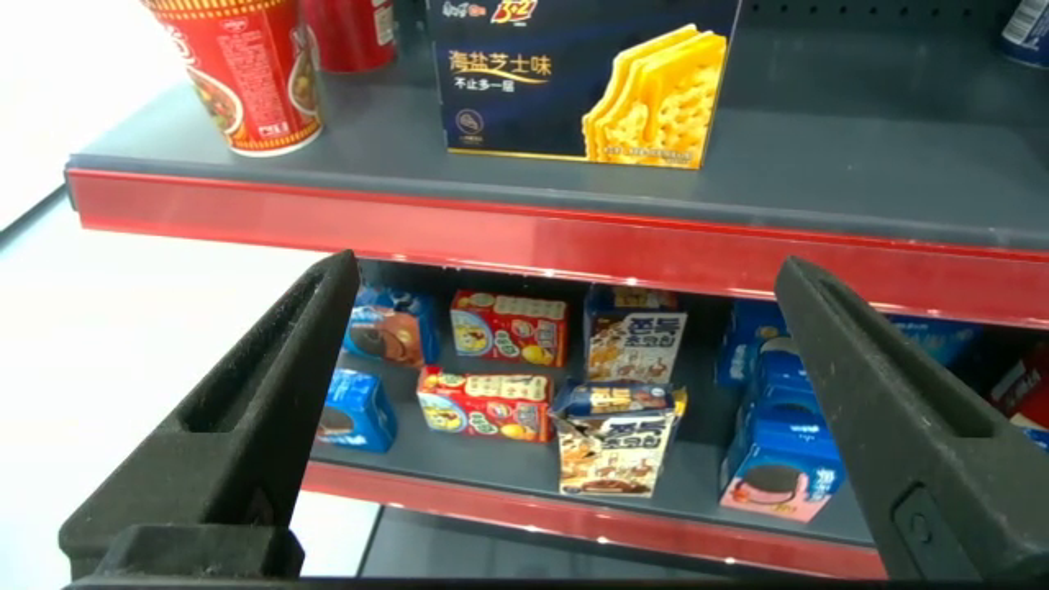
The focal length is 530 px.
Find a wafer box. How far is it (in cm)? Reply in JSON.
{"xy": [581, 79], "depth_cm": 31.0}
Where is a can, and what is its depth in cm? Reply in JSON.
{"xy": [238, 38], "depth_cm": 32.5}
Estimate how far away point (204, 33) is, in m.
0.322
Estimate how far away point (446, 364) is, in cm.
76.1
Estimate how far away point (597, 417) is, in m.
0.525
